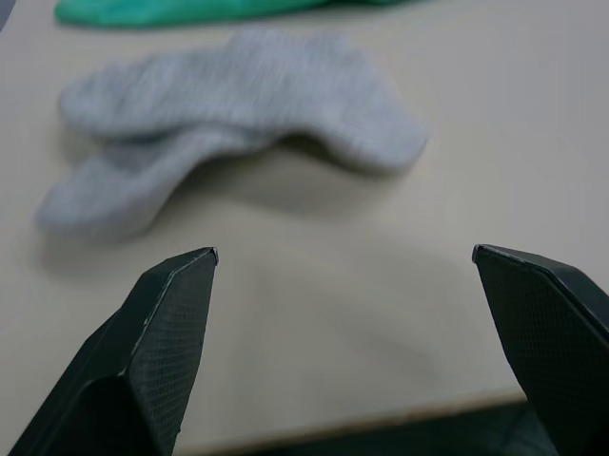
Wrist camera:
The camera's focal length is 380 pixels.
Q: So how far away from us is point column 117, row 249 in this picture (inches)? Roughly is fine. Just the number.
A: 6
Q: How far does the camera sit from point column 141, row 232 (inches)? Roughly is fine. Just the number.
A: 6
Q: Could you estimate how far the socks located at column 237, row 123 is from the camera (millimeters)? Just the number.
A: 159
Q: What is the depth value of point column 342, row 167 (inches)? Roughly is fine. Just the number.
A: 6
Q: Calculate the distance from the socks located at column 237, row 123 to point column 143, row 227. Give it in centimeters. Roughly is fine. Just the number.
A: 6
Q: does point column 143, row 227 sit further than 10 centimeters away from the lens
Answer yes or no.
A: Yes
